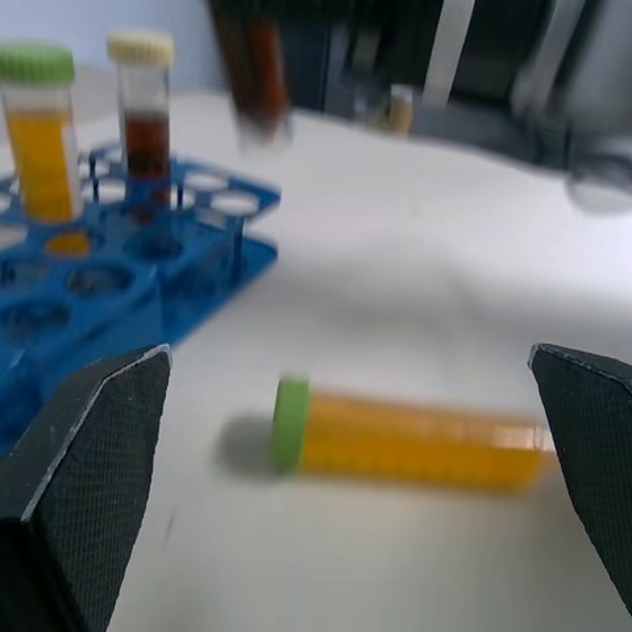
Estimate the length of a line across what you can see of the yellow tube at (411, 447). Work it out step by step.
Real size ≈ 3.0 cm
Endpoints: (408, 481), (416, 406)
Size in pixels = √((416 − 408)² + (481 − 406)²) = 75 px
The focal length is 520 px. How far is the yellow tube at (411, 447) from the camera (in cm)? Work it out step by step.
Depth = focal length × real size / size in pixels = 520 × 3.0 / 75 = 20.8 cm
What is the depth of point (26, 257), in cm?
23.0
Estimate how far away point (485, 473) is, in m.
0.199
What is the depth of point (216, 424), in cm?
22.0
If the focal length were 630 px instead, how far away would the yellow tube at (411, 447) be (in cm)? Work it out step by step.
Depth = focal length × real size / size in pixels = 630 × 3.0 / 75 = 25.2 cm
